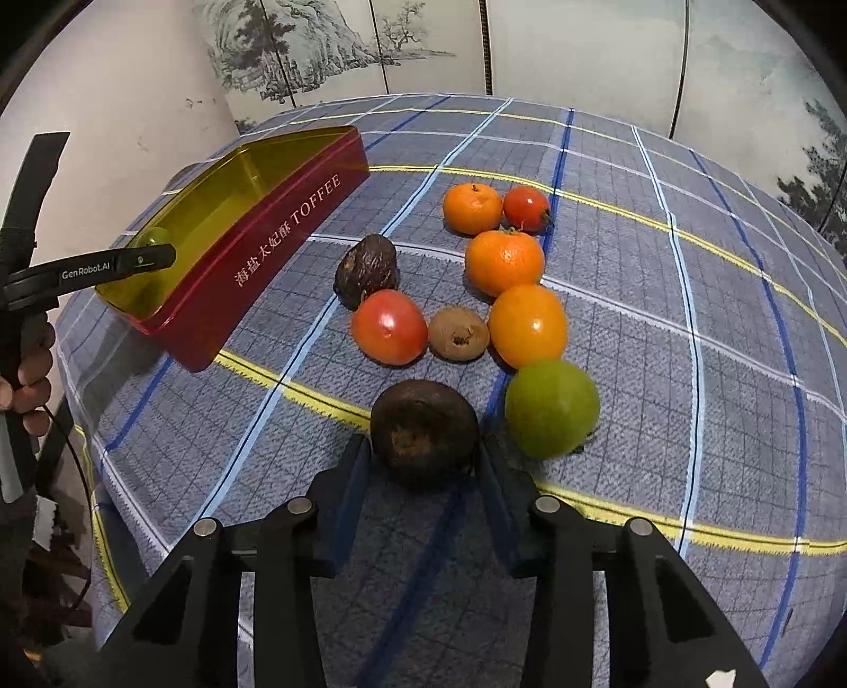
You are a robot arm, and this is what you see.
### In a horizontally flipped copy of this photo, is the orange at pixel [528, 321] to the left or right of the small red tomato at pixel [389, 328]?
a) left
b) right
a

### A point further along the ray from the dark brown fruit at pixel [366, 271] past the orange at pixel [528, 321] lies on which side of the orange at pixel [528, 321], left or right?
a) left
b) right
b

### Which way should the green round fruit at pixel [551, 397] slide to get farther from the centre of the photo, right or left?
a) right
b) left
a

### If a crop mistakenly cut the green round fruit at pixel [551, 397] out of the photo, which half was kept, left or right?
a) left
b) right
a

